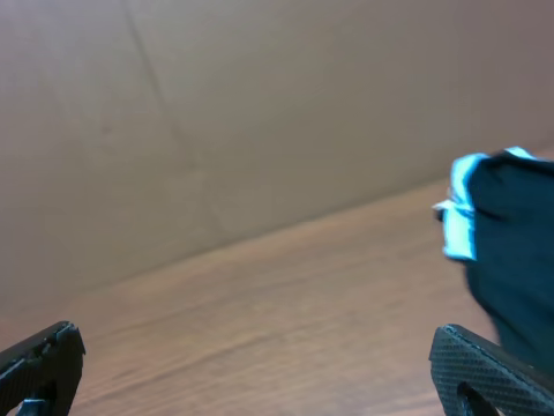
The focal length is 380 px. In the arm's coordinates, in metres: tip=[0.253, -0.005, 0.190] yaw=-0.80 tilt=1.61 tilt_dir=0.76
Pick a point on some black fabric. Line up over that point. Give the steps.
Black fabric: at (548, 273)
Going straight down, the gripper lands: below the image
Offset right in the image: about 0.201 m
Offset up in the image: about 0.198 m
Image right, in the arm's axes = (cos(yaw), sin(yaw)) = (cos(-0.80), sin(-0.80)) = (0.697, -0.717)
Image up, in the arm's axes = (-sin(yaw), cos(yaw)) = (0.717, 0.697)
Move = offset right * image right + offset up * image up = 0.201 * (0.697, -0.717) + 0.198 * (0.717, 0.697) = (0.282, -0.006) m
Target = tip + move = (0.253, -0.005) + (0.282, -0.006) = (0.535, -0.011) m
Distance to move = sqrt(0.282^2 + (-0.006)^2) = 0.282 m
Lined up before the move (within 0.02 m)? 0.282 >= 0.02, so no
